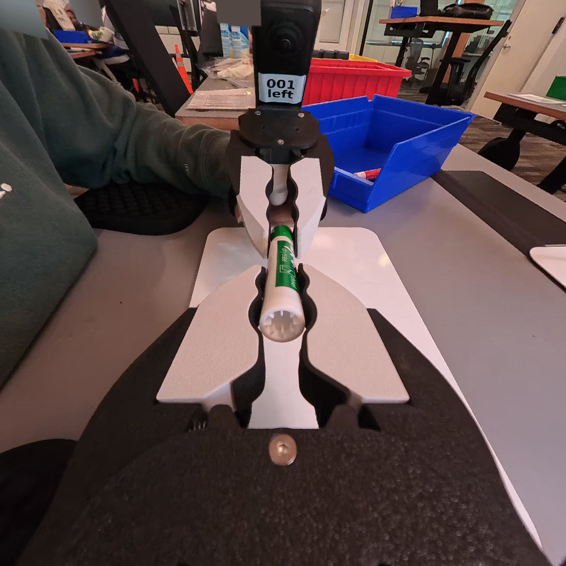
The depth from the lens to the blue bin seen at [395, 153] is 11.8 inches.
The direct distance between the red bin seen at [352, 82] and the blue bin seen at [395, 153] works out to 21.3 inches.
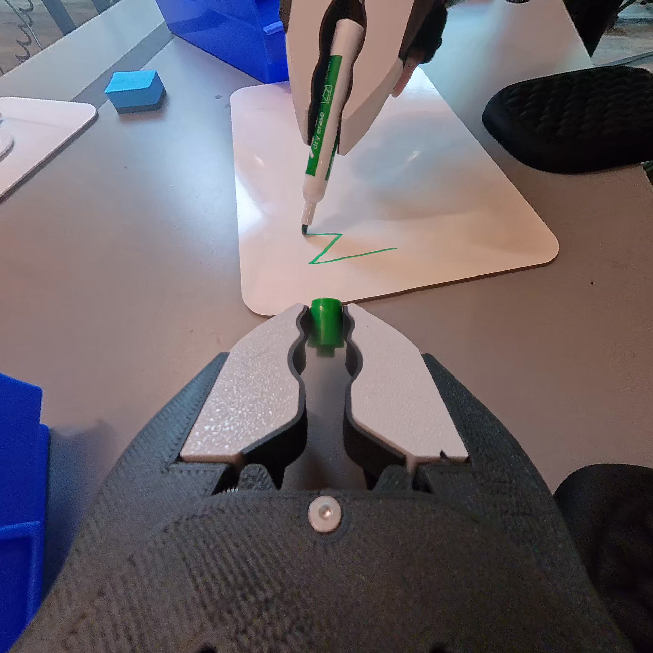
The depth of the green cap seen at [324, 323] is 5.1 inches.
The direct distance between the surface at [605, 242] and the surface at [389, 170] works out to 6.8 inches.
